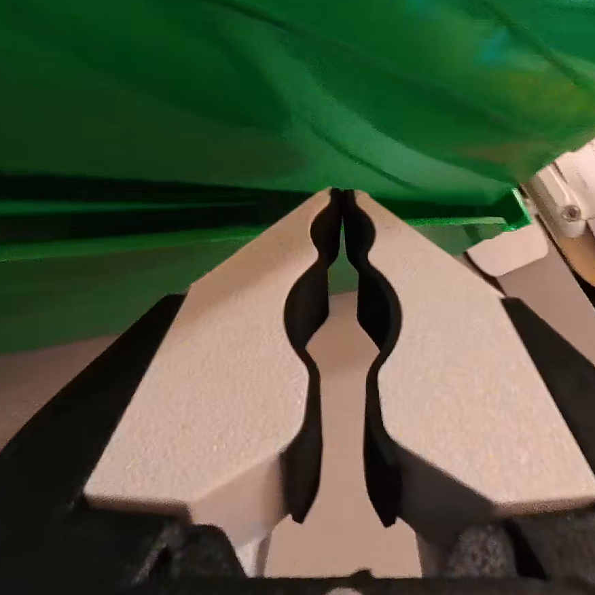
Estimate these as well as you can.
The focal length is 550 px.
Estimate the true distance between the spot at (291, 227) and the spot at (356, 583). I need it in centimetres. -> Straight line: 7.2 centimetres.
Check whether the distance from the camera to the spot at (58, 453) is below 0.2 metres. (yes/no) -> Yes.
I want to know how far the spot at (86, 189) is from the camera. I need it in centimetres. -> Depth: 13.0 centimetres.
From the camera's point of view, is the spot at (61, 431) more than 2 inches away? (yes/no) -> Yes.
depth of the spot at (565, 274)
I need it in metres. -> It's about 0.555 metres away.
